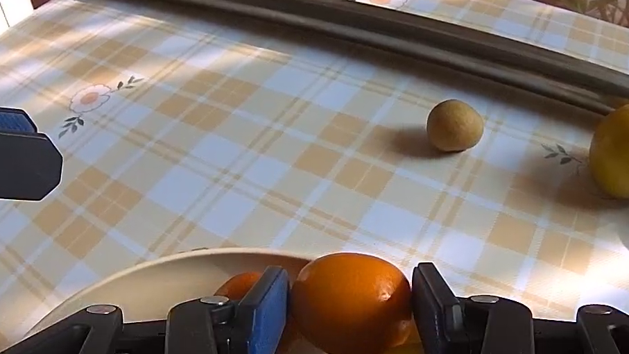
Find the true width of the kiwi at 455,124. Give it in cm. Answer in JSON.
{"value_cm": 3.1}

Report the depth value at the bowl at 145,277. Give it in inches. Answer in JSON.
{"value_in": 7.4}

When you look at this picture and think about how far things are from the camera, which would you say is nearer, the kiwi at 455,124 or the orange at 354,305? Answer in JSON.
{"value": "orange"}

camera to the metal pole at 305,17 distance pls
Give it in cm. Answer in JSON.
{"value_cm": 34.8}

